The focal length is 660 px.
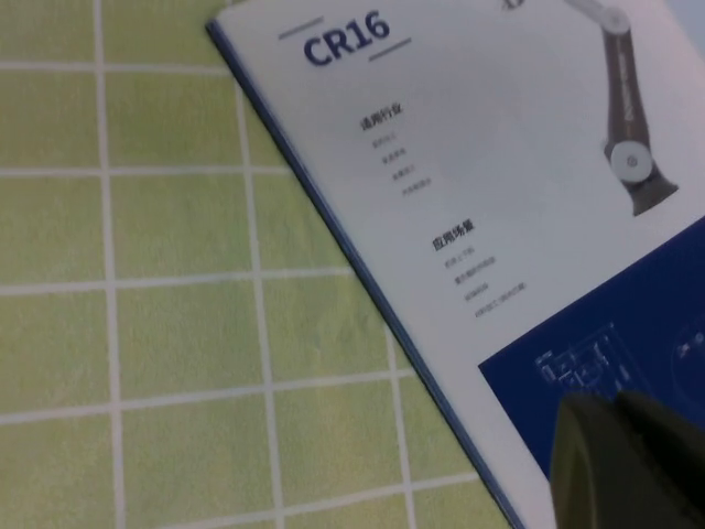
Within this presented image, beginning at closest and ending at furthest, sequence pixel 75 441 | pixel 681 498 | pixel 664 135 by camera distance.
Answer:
pixel 681 498
pixel 75 441
pixel 664 135

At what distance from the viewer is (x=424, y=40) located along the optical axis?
0.934 feet

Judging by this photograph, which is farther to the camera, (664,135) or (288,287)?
(664,135)

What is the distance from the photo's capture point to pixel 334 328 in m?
0.243

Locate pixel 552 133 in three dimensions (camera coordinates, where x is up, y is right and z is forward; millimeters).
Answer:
(62, 90, 296)

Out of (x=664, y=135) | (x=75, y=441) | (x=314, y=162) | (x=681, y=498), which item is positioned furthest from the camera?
(x=664, y=135)

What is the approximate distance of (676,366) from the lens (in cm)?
28.6

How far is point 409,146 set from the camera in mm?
269

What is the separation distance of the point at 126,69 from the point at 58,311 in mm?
91

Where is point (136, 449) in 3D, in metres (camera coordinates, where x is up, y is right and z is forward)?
(-0.056, -0.068, 0.215)

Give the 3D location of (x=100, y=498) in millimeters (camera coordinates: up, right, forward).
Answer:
(-70, -77, 208)

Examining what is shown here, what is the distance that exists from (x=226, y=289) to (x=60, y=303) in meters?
0.053

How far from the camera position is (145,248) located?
230mm

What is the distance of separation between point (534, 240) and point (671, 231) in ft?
0.237

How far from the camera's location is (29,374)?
0.688ft

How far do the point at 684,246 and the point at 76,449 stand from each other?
0.262 metres

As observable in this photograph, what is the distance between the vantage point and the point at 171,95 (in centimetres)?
24.6

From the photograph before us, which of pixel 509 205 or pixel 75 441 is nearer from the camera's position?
pixel 75 441

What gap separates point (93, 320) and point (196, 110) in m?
0.085

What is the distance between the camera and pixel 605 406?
10.4 centimetres

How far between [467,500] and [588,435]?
16.2 centimetres

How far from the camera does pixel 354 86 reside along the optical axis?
0.881 feet
